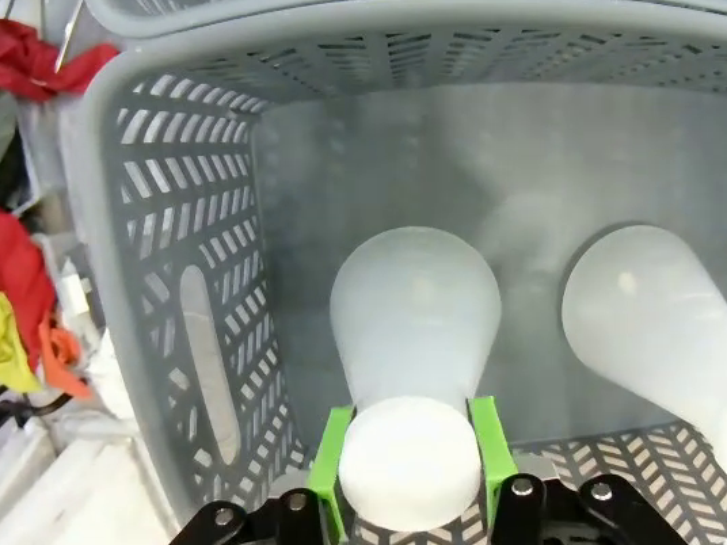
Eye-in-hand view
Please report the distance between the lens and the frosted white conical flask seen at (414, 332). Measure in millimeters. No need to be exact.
164
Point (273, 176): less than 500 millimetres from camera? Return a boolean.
true
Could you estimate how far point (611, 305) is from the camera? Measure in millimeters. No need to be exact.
206
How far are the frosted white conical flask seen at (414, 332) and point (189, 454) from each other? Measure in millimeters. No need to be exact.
90
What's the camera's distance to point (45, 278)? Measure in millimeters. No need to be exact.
1067
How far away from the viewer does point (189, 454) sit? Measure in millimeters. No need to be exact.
158
